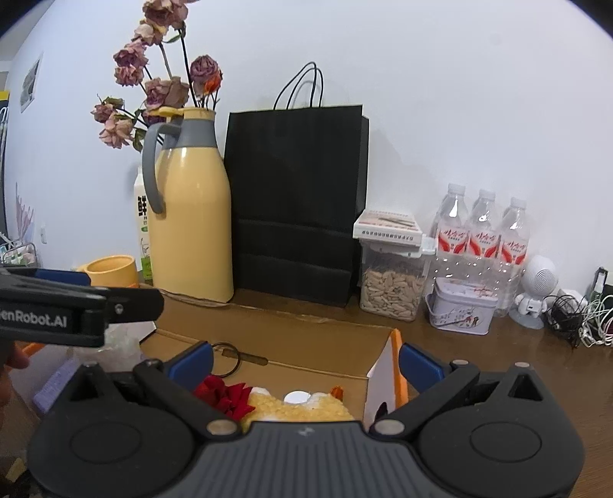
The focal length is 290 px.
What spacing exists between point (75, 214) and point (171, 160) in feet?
3.01

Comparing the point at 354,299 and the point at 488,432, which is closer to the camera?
the point at 488,432

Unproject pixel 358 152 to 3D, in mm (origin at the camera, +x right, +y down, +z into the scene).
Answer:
(75, -183, 388)

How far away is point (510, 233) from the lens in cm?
41.2

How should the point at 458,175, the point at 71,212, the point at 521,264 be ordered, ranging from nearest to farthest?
the point at 521,264 → the point at 458,175 → the point at 71,212

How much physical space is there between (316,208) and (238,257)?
0.17 m

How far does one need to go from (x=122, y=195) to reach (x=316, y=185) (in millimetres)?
678

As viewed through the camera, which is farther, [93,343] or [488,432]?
[93,343]

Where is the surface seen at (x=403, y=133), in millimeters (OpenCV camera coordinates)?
(179, -268, 462)

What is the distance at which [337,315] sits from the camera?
0.46m

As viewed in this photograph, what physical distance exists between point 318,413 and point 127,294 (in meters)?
0.15

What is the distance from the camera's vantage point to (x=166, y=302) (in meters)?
0.33

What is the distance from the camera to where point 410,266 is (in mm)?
407

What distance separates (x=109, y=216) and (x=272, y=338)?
0.84m

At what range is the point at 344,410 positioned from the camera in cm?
19.7

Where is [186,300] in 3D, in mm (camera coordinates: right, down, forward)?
(-145, 29, 322)

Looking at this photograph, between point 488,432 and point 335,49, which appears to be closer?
point 488,432

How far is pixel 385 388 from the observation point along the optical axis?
0.23 meters

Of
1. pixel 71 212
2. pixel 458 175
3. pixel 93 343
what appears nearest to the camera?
pixel 93 343

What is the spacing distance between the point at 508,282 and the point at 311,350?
39.2cm

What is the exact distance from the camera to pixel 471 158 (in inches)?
17.07

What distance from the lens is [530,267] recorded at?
1.340 feet

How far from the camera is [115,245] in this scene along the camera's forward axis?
2.662 ft
